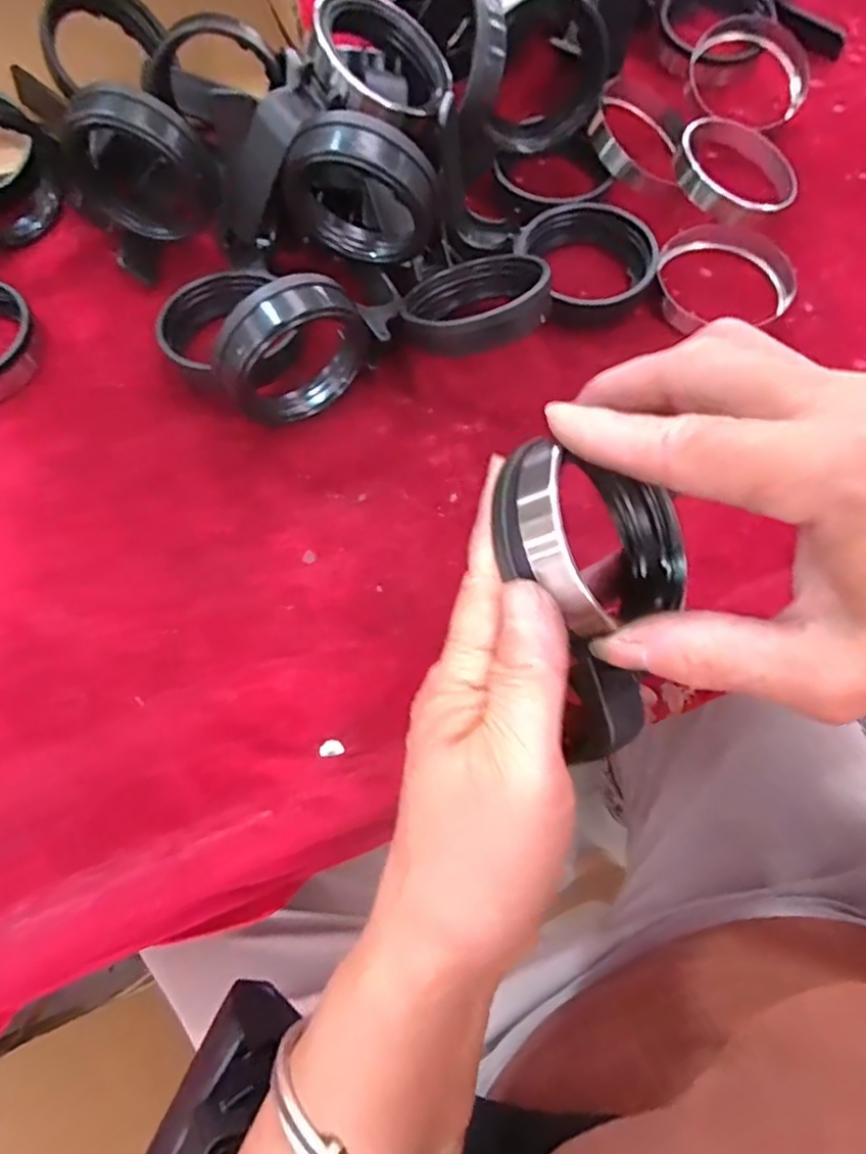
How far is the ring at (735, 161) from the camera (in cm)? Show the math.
Edge pixels: (674, 173), (795, 173)
Actual span ≈ 6.9 cm
Apparent span = 795 − 674 = 121 px
Focal length ≈ 610 px
Distance = focal length × actual span / apparent span = 610 × 6.9 / 121 = 34.8 cm
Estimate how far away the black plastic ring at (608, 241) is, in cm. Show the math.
Edge pixels: (514, 251), (658, 251)
Actual span ≈ 7.8 cm
Apparent span = 658 − 514 = 144 px
Distance = focal length × actual span / apparent span = 610 × 7.8 / 144 = 33.0 cm
